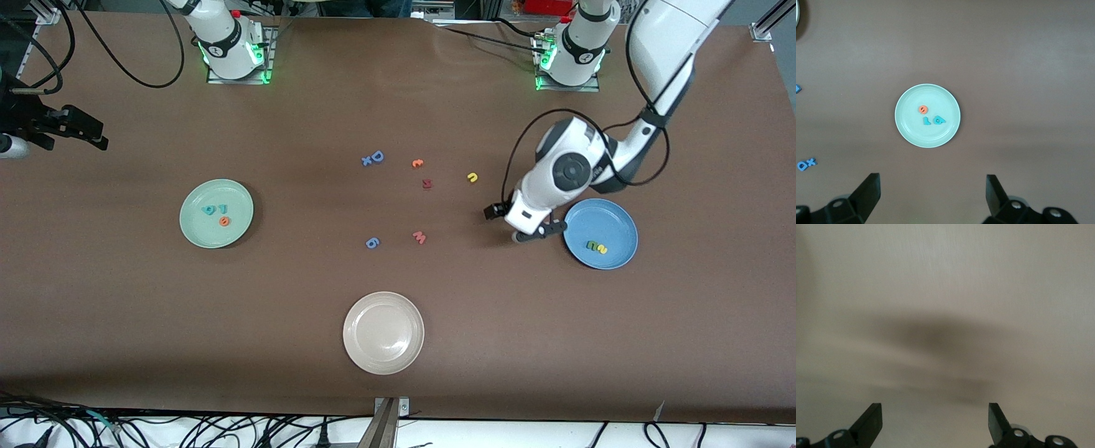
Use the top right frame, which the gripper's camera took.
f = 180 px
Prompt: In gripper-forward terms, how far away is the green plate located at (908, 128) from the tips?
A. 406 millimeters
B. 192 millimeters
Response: A

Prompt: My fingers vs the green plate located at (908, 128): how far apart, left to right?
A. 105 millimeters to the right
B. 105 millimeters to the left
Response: B

